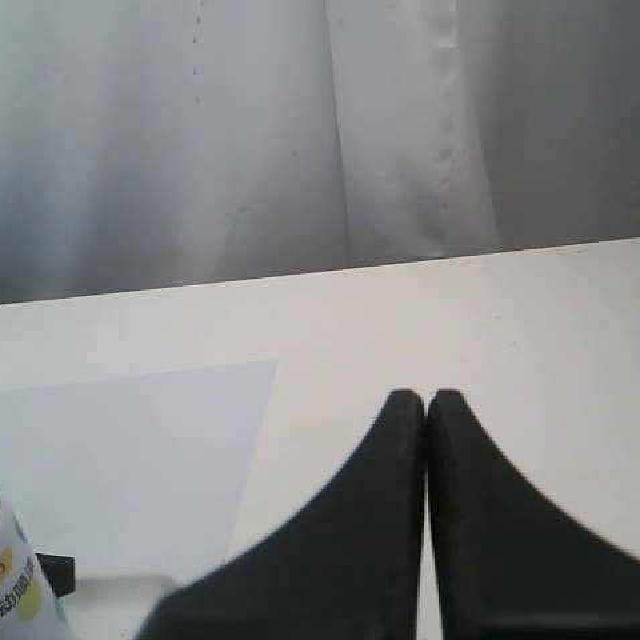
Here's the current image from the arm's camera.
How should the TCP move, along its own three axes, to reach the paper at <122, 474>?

20.1 cm to the left, 20.3 cm down and 28.7 cm forward

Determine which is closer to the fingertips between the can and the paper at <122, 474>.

can

